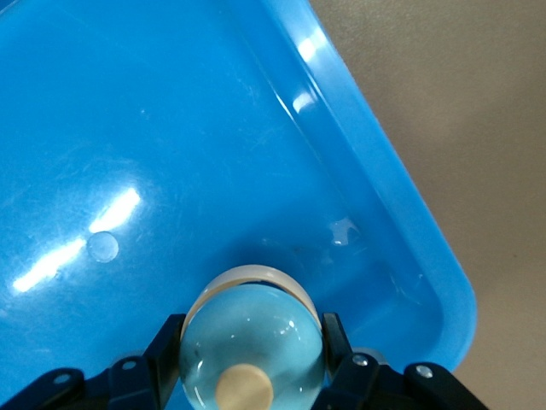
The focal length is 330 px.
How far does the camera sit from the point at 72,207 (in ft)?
0.527

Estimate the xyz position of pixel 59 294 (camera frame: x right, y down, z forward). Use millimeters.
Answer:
(-112, 45, 169)

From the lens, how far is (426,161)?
159 millimetres

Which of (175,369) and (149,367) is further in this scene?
(175,369)

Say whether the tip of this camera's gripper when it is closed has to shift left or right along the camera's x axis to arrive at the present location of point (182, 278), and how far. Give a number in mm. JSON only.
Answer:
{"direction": "left", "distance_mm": 36}

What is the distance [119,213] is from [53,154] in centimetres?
4.1

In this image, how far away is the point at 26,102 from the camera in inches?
5.97

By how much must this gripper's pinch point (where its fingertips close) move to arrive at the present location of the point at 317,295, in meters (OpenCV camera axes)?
(0.033, -0.015, 0.004)

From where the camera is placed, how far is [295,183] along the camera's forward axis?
0.517 feet

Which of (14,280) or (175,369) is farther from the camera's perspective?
(14,280)

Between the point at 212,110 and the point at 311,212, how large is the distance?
67 mm

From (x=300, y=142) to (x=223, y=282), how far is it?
7.2 centimetres

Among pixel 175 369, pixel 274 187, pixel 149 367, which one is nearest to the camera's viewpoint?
pixel 149 367

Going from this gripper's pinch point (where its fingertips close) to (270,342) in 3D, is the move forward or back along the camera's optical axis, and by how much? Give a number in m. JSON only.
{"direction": "back", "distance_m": 0.046}

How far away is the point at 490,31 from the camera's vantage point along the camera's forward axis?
0.148 meters

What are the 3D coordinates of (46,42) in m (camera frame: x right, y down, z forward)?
(-0.103, -0.074, 0.147)

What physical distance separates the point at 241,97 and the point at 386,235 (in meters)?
0.090

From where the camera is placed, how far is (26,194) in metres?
0.159

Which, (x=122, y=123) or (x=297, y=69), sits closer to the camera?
(x=297, y=69)

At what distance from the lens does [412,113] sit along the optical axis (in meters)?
0.155

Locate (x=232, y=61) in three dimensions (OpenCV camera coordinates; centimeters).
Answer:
(-1.9, -6.5, 14.8)

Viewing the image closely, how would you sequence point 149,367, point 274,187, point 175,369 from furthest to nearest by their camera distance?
1. point 274,187
2. point 175,369
3. point 149,367

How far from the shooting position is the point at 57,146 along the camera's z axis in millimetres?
155

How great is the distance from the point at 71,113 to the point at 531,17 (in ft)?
0.703

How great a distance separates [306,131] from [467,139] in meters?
0.078

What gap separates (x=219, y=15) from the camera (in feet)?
0.474

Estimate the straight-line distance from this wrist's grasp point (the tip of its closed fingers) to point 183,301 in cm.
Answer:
3.8
